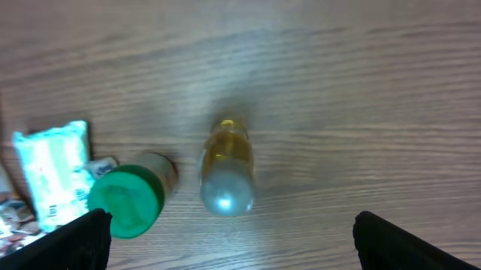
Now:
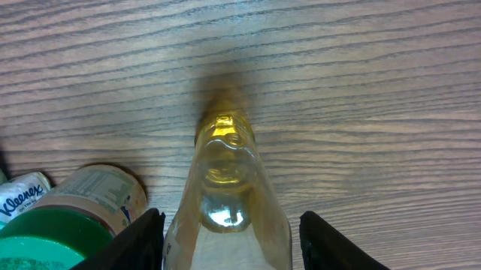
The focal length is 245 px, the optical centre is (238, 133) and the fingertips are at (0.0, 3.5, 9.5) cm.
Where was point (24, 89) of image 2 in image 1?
[111, 105]
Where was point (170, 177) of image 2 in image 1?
[193, 164]
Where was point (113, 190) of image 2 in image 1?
[159, 164]
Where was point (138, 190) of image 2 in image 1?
[172, 171]
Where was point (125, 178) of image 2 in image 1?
[165, 162]
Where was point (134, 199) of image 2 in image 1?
[170, 174]
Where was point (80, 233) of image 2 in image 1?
[148, 177]
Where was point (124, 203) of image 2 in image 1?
[166, 173]
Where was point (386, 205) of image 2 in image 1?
[344, 191]
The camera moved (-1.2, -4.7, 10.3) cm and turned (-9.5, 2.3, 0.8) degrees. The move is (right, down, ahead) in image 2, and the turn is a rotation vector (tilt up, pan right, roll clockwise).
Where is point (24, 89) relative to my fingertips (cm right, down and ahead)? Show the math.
In image 1: (111, 105)
Lens distortion: small
Without the rotation = (111, 105) rotated by (9.5, -2.3, -0.8) degrees = (93, 63)
Shift in x = 93 − 24 = 69 px
Pixels from centre = 93 − 238 = -145 px
Depth = (focal length × move right − pixels from centre × move ahead) / shift = (245 × (-1.2) − (-145) × 10.3) / 69 = (-294 − (-1493.5)) / 69 = 1199.5 / 69 = 17.4 cm
Right of the camera ≈ -15.4 cm
Down from the camera ≈ -3.2 cm
Offset = (right, down, depth) − fingertips = (-15.4, -3.2, 17.4) − (0.0, 3.5, 9.5) = (-15.4, -6.7, 7.9) cm
If I closed now, would that point be between the fingertips? no
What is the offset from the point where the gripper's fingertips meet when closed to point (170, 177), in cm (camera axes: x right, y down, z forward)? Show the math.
In image 1: (193, 164)
Lens distortion: small
Without the rotation = (193, 164) rotated by (9.5, -2.3, -0.8) degrees = (183, 124)
Shift in y = 124 − 177 = -53 px
Pixels from centre = 124 − 133 = -9 px
Depth = (focal length × move down − pixels from centre × move ahead) / shift = (245 × (-4.7) − (-9) × 10.3) / (-53) = (-1151.5 − (-92.7)) / (-53) = -1058.8 / (-53) = 20.0 cm
Right of the camera = (x − centre x) × depth / focal length = (170 − 238) × 20.0 / 245 = -5.6 cm
Down from the camera = (y − centre y) × depth / focal length = (177 − 133) × 20.0 / 245 = 3.6 cm
Offset = (right, down, depth) − fingertips = (-5.6, 3.6, 20.0) − (0.0, 3.5, 9.5) = (-5.6, 0.1, 10.5) cm
If I closed now, would that point be between the fingertips? no
